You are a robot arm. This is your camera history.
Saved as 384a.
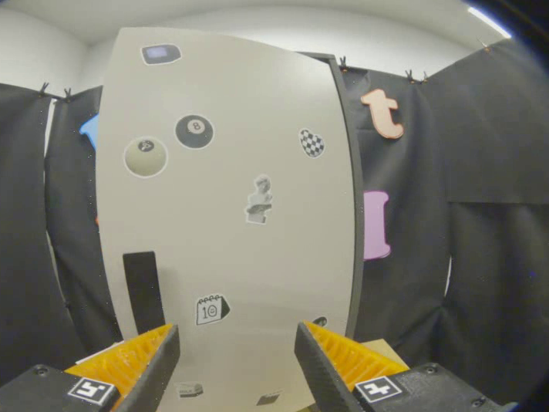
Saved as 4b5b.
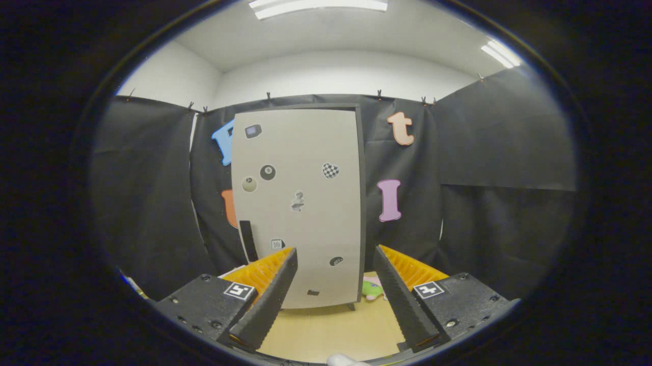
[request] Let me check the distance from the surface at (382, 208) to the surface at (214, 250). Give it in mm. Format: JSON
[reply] {"estimate_mm": 1286}
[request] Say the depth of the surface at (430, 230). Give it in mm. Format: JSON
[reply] {"estimate_mm": 1030}
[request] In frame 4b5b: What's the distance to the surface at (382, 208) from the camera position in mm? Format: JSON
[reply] {"estimate_mm": 1032}
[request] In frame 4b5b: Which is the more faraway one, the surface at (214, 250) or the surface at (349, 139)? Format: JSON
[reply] {"estimate": "surface at (214, 250)"}
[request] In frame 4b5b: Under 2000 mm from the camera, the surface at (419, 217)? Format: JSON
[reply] {"estimate": true}
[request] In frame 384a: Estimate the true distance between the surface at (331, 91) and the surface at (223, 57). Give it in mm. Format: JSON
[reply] {"estimate_mm": 195}
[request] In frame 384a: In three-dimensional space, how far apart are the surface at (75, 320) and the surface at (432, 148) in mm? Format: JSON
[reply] {"estimate_mm": 1895}
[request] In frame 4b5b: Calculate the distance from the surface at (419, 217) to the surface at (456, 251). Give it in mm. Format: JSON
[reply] {"estimate_mm": 433}
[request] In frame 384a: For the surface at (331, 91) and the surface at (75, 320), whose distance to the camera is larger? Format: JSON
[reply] {"estimate": "surface at (75, 320)"}
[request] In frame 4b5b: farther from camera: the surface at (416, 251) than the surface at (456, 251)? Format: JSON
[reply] {"estimate": true}
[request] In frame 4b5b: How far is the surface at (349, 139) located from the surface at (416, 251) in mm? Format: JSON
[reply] {"estimate_mm": 1138}
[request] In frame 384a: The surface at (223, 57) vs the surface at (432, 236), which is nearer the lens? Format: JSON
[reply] {"estimate": "surface at (223, 57)"}
